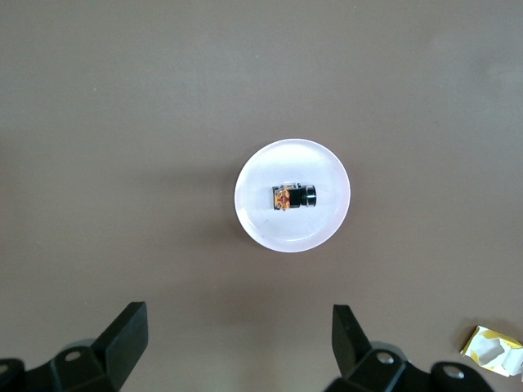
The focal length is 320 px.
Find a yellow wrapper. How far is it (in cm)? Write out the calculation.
Position in the image: (493, 349)
Edge pixels: (487, 369), (502, 334)
Size in pixels = √((502 - 487)² + (369 - 334)²) = 38 px
Physical size ≈ 7.3 cm
Depth = focal length × physical size / size in pixels = 320 × 7.3 / 38 = 61.5 cm
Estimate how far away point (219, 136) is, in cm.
49.0
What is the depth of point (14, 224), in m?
0.493
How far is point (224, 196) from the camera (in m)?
0.512
